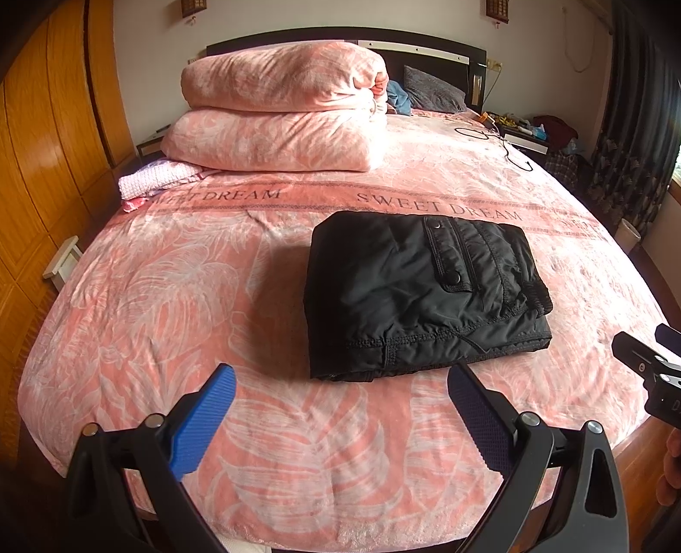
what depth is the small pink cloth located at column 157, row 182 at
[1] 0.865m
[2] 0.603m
2
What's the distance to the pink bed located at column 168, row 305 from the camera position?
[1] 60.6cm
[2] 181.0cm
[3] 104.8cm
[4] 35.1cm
4
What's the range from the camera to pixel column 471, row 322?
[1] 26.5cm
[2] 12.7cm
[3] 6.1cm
1
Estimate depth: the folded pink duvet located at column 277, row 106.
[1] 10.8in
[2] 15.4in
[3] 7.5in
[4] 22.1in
4
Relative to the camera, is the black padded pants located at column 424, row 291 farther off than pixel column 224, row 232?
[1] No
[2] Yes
1
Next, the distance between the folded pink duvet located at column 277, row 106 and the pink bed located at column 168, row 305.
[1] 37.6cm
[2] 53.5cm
2
